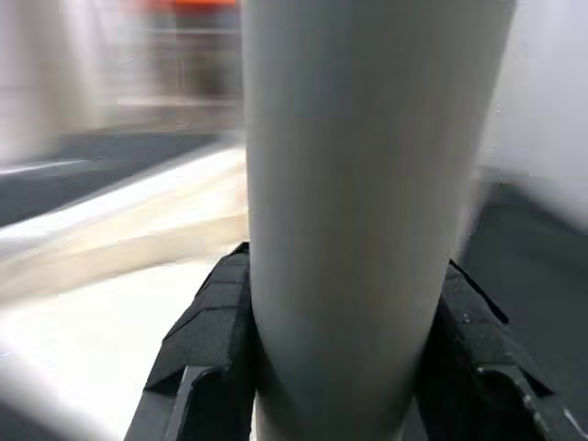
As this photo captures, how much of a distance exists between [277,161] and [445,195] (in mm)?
25

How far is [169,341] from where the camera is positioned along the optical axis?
6.1cm

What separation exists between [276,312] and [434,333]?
1.16 inches

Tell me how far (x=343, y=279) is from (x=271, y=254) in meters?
0.012

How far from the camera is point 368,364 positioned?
0.196 ft

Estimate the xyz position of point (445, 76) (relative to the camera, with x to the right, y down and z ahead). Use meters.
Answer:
(0.020, -0.019, 0.050)

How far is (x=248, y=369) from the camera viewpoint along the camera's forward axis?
65 mm

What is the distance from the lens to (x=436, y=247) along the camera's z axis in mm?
55

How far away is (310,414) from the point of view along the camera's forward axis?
0.212 ft

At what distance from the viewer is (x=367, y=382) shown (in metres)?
0.061

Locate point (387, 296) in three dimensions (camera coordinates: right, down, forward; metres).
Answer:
(0.014, 0.012, 0.055)

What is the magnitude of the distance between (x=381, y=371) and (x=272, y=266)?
0.083ft

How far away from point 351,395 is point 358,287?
21 millimetres

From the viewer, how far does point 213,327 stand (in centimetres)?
6.1

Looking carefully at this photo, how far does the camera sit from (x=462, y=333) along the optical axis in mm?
61

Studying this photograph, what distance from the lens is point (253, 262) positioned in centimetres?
6.2

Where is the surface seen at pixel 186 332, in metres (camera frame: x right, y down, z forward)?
(-0.018, 0.019, 0.061)
